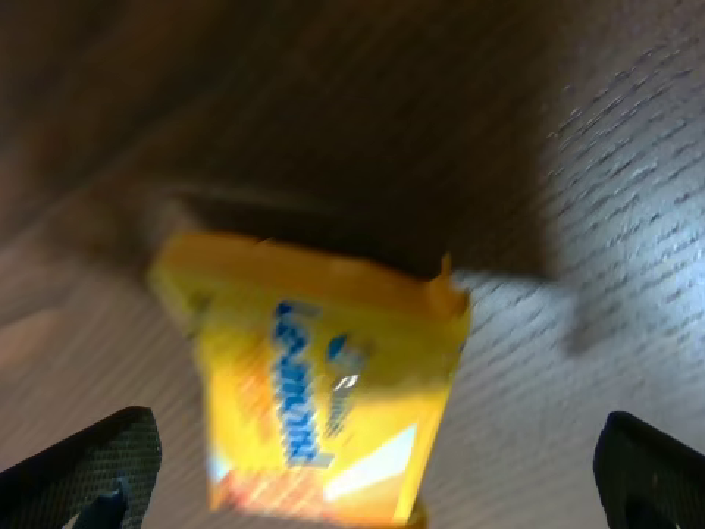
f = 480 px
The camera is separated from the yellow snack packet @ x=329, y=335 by 86 millimeters.
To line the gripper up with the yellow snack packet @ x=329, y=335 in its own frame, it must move 23 millimeters up.
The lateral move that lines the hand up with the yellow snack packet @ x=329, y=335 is 7 millimeters left.
